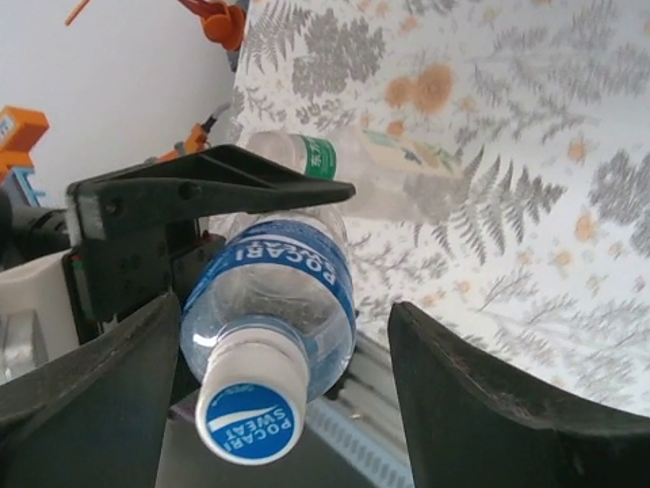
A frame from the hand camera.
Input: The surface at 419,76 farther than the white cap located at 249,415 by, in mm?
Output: Roughly 379 millimetres.
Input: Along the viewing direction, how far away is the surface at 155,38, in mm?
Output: Roughly 749 millimetres.
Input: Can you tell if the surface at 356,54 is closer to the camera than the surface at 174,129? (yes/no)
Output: Yes.
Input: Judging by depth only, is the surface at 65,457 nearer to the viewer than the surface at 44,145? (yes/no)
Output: Yes.
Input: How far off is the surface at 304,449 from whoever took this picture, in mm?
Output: Roughly 626 millimetres.
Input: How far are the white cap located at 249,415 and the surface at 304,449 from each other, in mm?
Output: Roughly 521 millimetres.
